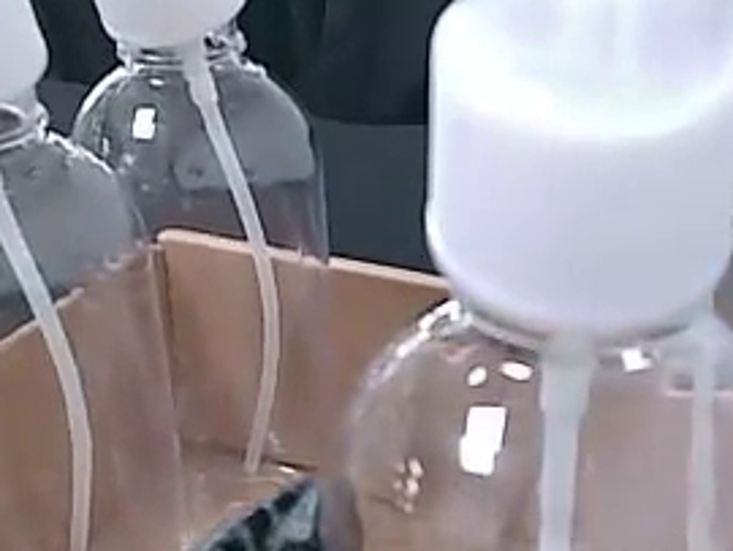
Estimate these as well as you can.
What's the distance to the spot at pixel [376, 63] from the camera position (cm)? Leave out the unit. 63.8
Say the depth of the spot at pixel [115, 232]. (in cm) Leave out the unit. 17.6
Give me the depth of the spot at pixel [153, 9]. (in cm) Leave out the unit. 18.1
